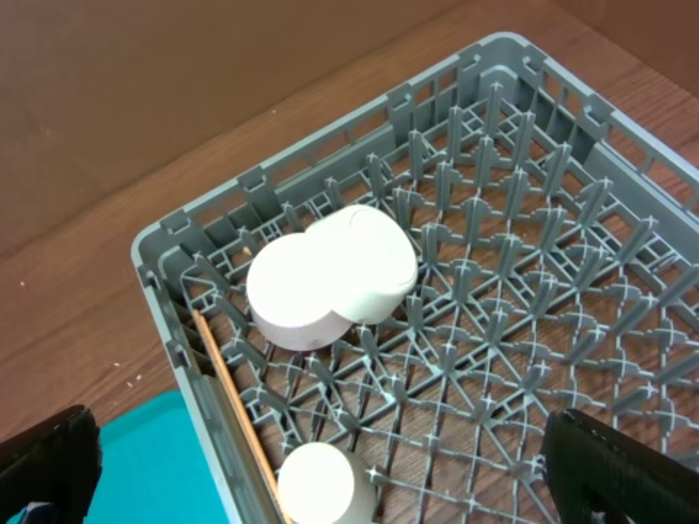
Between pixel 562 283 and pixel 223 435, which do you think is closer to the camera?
pixel 223 435

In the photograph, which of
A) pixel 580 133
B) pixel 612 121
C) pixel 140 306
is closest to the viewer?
pixel 612 121

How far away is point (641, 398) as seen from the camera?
0.417m

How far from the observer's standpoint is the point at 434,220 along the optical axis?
54.9 centimetres

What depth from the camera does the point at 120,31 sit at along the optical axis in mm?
507

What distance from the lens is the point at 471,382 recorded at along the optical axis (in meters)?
0.462

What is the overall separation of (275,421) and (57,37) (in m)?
0.464

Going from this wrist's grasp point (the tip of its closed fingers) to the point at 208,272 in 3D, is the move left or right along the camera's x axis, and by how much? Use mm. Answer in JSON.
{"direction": "left", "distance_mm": 152}

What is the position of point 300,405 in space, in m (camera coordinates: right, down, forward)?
(-0.050, 0.146, 0.479)

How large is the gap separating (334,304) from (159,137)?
0.385m

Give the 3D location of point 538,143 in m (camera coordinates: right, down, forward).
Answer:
(0.225, -0.142, 0.577)

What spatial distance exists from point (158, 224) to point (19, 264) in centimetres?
29.8

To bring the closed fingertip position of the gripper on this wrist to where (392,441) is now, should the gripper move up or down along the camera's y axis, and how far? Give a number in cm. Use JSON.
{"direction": "down", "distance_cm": 13.6}

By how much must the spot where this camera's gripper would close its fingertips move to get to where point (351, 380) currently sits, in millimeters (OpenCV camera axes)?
(7, 85, 383)

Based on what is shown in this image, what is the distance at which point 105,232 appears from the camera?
2.084ft

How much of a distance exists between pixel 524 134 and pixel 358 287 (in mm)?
268

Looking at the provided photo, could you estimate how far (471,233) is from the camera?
511 millimetres

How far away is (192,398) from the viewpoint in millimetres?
400

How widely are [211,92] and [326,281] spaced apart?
0.354 meters

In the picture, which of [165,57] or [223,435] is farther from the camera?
[165,57]

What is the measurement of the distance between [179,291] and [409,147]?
321mm

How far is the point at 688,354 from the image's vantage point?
442mm

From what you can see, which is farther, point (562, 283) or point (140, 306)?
point (140, 306)

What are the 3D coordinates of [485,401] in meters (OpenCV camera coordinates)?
(0.122, 0.125, 0.431)

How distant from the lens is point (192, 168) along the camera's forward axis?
66.3 centimetres

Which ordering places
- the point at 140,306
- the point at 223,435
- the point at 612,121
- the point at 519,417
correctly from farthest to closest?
the point at 140,306, the point at 612,121, the point at 519,417, the point at 223,435

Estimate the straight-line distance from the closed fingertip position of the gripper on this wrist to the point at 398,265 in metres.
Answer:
0.354
